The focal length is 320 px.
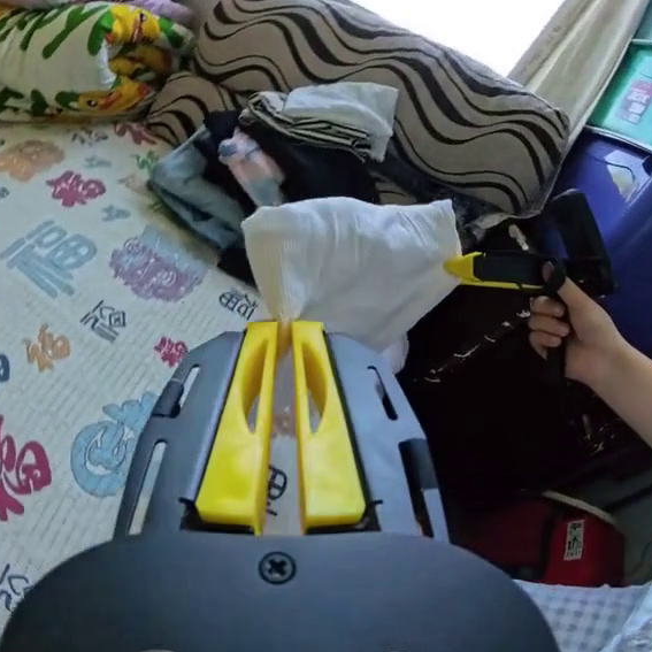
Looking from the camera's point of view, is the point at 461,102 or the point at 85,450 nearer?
the point at 85,450

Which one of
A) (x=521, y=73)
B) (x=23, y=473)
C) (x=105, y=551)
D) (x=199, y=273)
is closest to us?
(x=105, y=551)

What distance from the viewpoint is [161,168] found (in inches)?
22.15

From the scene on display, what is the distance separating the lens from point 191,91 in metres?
0.69

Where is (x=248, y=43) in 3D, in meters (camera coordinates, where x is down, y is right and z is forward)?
(-0.718, -0.173, 0.614)

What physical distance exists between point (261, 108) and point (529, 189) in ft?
2.08

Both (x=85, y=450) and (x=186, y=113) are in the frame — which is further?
(x=186, y=113)

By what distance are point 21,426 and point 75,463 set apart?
8.5cm

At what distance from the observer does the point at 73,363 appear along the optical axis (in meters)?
0.35

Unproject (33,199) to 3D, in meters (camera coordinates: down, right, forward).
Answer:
(-0.245, -0.561, 0.432)

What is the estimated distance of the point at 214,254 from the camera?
603 mm

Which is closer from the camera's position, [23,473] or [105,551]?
[105,551]

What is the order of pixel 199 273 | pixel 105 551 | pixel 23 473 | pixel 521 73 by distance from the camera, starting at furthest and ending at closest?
1. pixel 521 73
2. pixel 199 273
3. pixel 23 473
4. pixel 105 551

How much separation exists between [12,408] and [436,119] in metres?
0.93

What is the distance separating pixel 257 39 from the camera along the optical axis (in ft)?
1.99

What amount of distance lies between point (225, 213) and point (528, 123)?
70.5cm

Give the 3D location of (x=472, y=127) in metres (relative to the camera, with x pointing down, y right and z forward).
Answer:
(-0.439, 0.342, 0.613)

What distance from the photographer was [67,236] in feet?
1.44

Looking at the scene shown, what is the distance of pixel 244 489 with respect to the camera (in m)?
0.07

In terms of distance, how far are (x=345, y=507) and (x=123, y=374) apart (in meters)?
0.43

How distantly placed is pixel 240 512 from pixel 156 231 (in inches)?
24.75

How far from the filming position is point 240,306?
0.57m

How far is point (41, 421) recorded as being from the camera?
0.944ft
